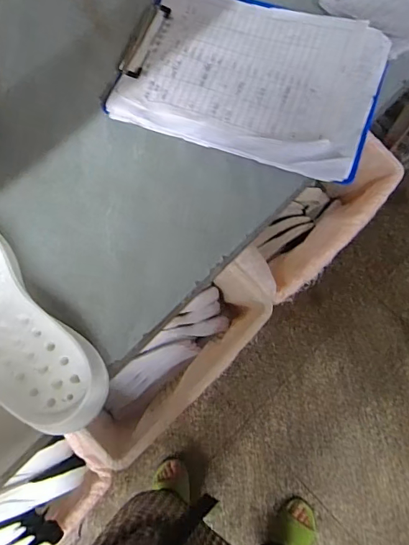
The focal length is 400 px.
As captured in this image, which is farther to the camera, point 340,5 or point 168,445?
point 168,445

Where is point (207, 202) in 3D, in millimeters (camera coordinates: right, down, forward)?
(4, -81, 461)

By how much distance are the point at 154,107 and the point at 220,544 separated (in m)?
0.799

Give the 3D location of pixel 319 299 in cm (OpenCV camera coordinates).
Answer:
(40.0, 9.4, 139.6)

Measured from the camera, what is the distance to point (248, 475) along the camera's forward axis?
4.120 feet

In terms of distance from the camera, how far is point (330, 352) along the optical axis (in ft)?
4.411

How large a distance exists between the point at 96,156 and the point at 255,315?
0.525 m

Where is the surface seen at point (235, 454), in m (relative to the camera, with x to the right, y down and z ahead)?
(0.100, 0.575, 1.275)

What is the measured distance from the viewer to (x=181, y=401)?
81.2 centimetres

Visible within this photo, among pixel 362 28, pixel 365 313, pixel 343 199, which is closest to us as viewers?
pixel 362 28

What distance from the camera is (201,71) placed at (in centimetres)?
49.5

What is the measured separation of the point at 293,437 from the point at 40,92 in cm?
117.8

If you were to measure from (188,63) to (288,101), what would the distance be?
0.442 feet

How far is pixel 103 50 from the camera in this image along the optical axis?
0.516m

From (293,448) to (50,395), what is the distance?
3.523ft

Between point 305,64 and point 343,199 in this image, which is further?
point 343,199

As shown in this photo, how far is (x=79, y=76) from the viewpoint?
50.6 cm

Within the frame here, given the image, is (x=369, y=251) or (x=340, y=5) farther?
(x=369, y=251)

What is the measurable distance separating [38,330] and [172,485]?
3.386ft

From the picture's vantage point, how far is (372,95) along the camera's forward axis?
1.523 feet

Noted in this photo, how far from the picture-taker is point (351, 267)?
1.399 meters

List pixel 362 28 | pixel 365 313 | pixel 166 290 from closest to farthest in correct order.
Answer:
pixel 166 290
pixel 362 28
pixel 365 313

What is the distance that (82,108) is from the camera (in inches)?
19.40
